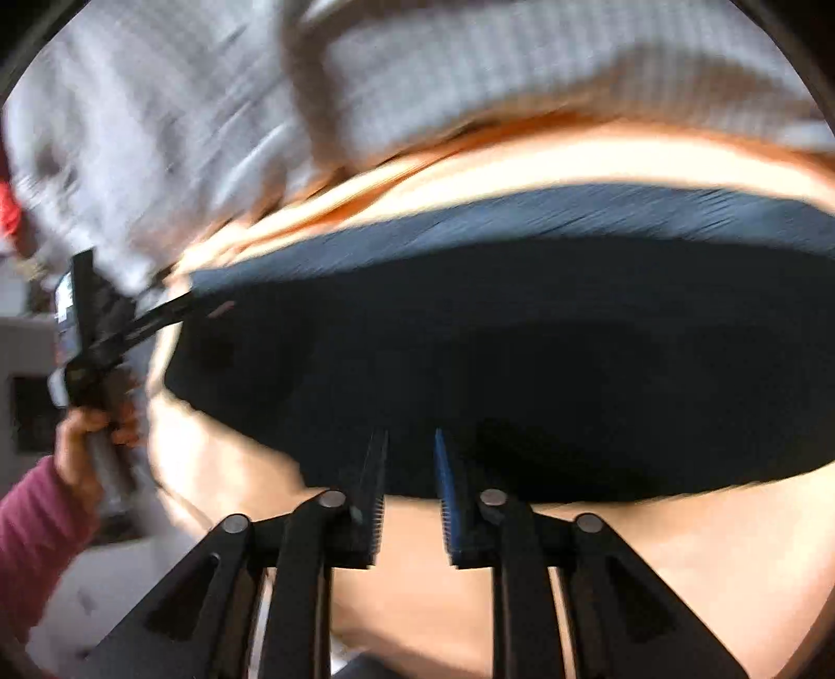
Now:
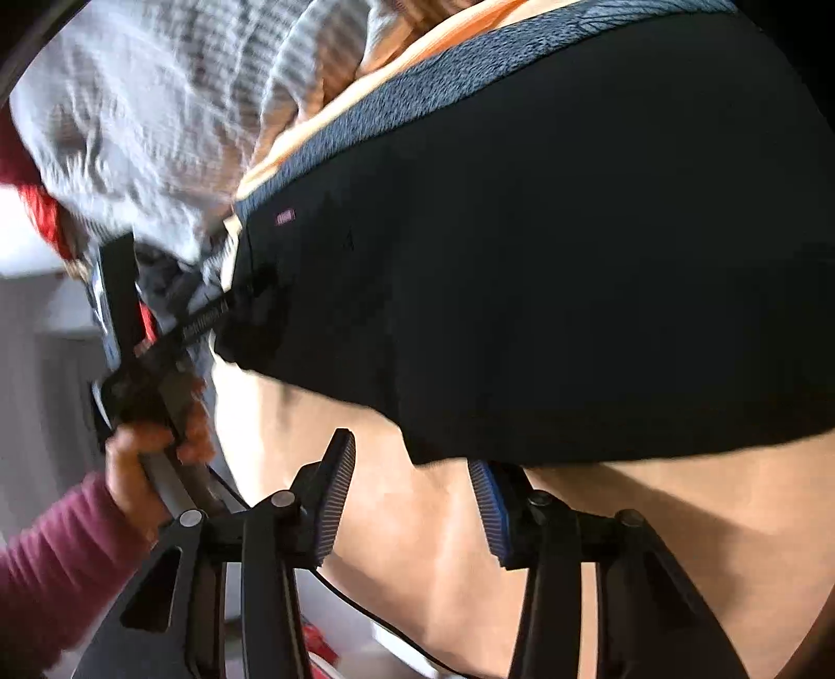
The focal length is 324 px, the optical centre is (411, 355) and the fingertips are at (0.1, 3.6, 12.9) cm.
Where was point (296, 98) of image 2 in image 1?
[243, 206]
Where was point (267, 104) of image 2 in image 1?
[220, 205]
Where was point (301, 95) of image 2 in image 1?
[247, 205]
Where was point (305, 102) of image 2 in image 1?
[247, 211]
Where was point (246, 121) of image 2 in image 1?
[200, 210]
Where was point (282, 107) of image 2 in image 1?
[230, 208]
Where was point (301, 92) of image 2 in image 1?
[245, 204]
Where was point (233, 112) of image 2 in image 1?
[191, 200]
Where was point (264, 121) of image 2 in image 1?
[214, 214]
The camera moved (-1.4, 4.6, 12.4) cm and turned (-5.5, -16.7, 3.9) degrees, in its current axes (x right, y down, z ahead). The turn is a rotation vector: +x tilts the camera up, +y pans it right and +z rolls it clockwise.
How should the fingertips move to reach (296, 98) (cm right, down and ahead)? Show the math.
In image 1: (243, 206)
Lens distortion: too large to triangulate
Depth ~ 16.1 cm
Right of the camera ~ -8.0 cm
Down from the camera ~ -17.9 cm
From the fingertips = (right, down, depth) - fingertips = (-8.0, -17.9, 16.1) - (0.1, 3.6, 12.9) = (-8.1, -21.5, 3.2) cm
Would closing now pinch that exact spot? no
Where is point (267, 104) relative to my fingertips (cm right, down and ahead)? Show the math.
In image 1: (220, 205)
Lens distortion: too large to triangulate
Depth ~ 16.4 cm
Right of the camera ~ -10.5 cm
Down from the camera ~ -18.2 cm
From the fingertips = (right, down, depth) - fingertips = (-10.5, -18.2, 16.4) - (0.1, 3.6, 12.9) = (-10.6, -21.8, 3.5) cm
Would closing now pinch that exact spot? no
